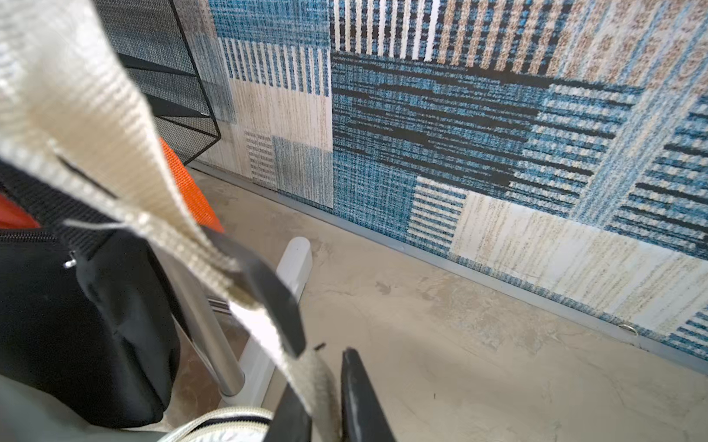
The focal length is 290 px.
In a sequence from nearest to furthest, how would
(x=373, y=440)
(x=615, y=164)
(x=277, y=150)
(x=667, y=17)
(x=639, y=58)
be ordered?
(x=373, y=440)
(x=667, y=17)
(x=639, y=58)
(x=615, y=164)
(x=277, y=150)

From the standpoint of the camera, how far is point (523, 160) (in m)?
0.356

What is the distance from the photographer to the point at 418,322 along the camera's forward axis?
0.388 meters

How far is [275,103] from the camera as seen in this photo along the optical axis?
473 millimetres

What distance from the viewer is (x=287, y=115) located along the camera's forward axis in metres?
0.477

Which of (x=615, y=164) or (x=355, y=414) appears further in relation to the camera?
(x=615, y=164)

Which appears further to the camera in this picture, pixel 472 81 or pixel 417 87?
pixel 417 87

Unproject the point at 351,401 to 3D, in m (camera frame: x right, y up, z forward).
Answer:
(-0.001, -0.041, 0.074)

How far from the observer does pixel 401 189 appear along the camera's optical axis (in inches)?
18.03

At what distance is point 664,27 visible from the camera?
0.815ft

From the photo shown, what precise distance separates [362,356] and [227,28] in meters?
0.483

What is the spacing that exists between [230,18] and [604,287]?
618 millimetres

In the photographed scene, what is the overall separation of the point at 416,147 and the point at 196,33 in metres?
0.411

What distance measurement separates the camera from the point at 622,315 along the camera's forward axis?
0.408 metres

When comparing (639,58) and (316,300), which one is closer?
(639,58)

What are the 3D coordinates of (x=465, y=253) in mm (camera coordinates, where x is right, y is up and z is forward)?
(168, -45, 469)

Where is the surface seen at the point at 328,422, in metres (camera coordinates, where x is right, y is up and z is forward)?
(-0.007, -0.047, 0.076)

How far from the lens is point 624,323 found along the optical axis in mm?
412

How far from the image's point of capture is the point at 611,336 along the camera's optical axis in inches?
15.24

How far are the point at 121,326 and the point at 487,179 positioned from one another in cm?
39.1

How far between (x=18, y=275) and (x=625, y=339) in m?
0.604

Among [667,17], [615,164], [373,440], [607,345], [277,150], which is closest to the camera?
[373,440]

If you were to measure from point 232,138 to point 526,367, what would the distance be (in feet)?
1.910
